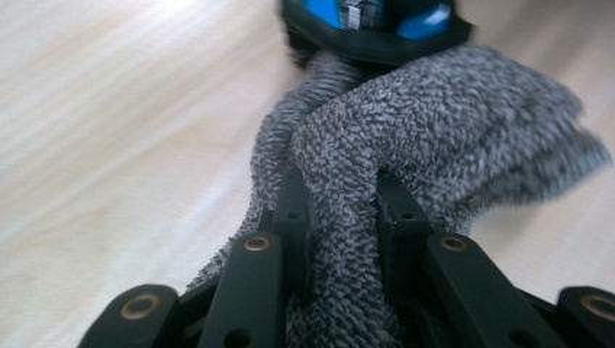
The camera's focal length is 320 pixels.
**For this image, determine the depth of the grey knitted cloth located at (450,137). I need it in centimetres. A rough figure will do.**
8 centimetres

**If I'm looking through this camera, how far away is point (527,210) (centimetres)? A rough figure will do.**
12 centimetres

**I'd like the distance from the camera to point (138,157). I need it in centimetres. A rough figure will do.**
12 centimetres

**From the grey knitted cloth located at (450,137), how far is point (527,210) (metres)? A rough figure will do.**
0.07 metres

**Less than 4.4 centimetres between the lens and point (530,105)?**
no

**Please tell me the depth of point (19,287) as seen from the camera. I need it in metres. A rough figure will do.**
0.11 metres

